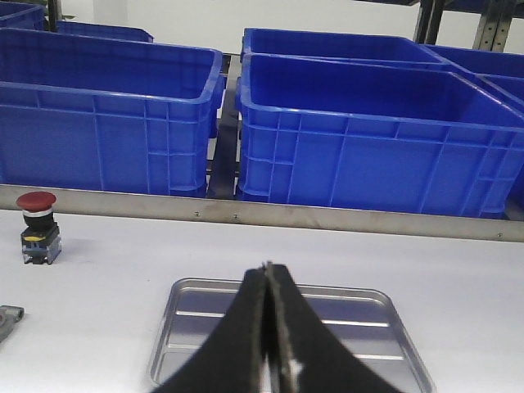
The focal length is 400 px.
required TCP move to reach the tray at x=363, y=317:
right 4.1 inches, down 8.2 inches, forward 10.1 inches
